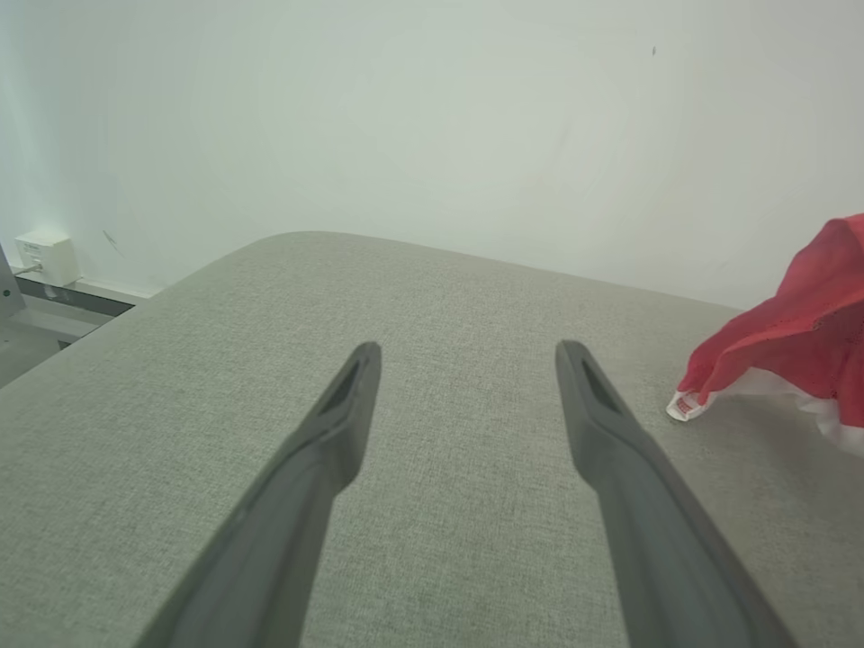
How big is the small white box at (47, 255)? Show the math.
Actual size ≈ 9.9 cm
Edges: (41, 231), (55, 285)
Size in the image = √((55 - 41)² + (285 - 231)²) = 56 px
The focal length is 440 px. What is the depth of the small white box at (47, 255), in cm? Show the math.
Distance from the camera = focal length × actual size / size in the image = 440 × 9.9 / 56 = 77.8 cm
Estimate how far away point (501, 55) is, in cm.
53.6
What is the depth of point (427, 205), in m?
0.641
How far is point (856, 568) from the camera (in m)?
0.210
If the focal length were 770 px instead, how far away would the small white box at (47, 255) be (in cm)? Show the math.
Distance from the camera = focal length × actual size / size in the image = 770 × 9.9 / 56 = 136.1 cm
